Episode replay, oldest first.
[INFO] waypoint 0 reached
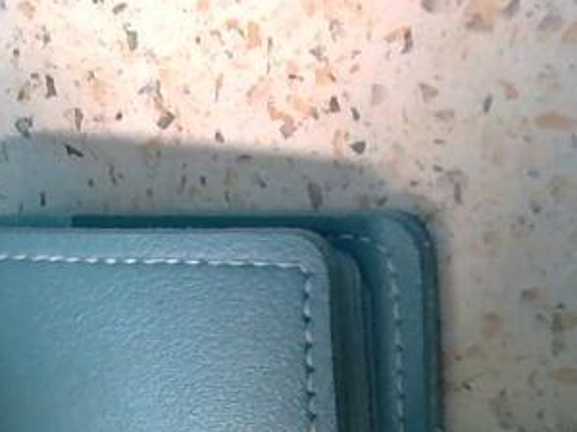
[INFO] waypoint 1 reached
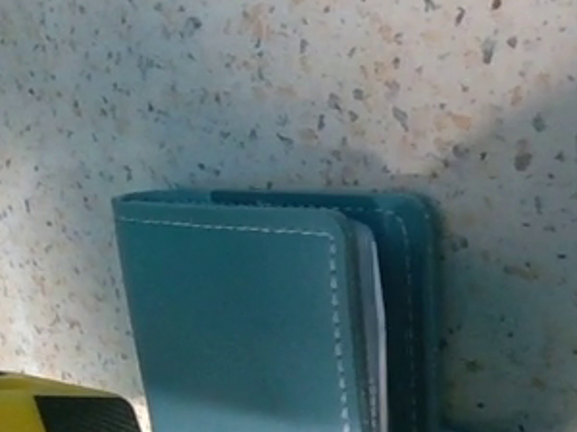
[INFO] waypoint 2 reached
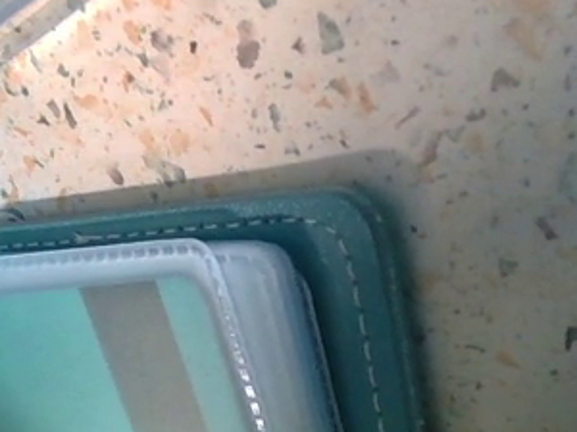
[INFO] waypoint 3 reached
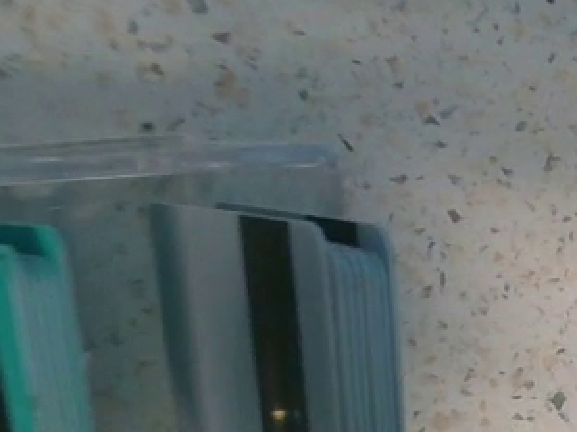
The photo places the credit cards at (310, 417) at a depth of 0.095 m.
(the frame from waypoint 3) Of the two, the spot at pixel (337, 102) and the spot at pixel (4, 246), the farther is the spot at pixel (337, 102).
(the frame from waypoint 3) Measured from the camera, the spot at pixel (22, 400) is 0.098 m away.
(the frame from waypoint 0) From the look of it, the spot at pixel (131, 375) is 0.102 m from the camera.
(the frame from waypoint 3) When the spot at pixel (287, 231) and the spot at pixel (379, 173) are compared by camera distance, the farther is the spot at pixel (379, 173).
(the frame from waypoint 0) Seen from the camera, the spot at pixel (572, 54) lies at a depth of 0.072 m.
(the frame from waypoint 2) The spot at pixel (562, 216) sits 0.068 m from the camera.
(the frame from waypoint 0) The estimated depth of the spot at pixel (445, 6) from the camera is 0.080 m.
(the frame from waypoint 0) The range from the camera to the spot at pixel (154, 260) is 0.097 m.
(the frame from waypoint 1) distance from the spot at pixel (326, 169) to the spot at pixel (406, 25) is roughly 0.031 m
